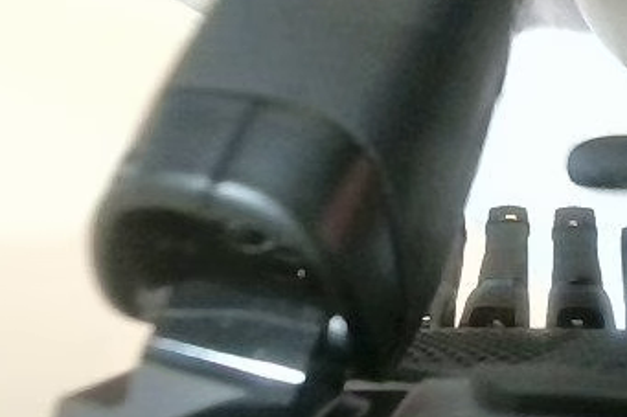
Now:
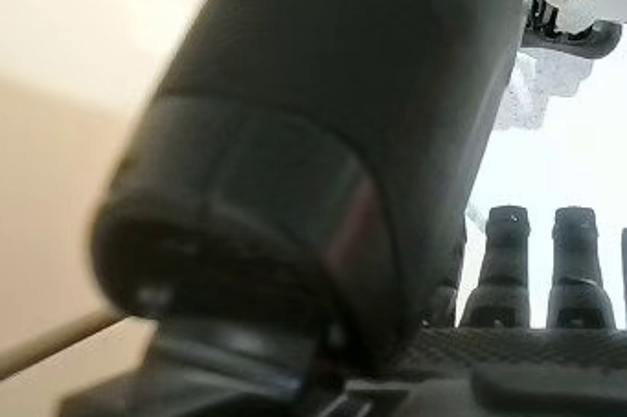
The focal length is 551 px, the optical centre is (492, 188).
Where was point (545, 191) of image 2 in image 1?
out of view
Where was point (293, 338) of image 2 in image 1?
on the gripper
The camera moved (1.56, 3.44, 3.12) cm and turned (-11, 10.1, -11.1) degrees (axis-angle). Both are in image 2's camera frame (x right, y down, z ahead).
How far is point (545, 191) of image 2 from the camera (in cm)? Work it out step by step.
Same point in image 1: out of view, so can't triangulate
Estimated depth: about 56.5 cm
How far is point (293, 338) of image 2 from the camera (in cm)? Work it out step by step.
Same point in image 1: it moves with the camera, so can't triangulate
Estimated depth: about 5.8 cm
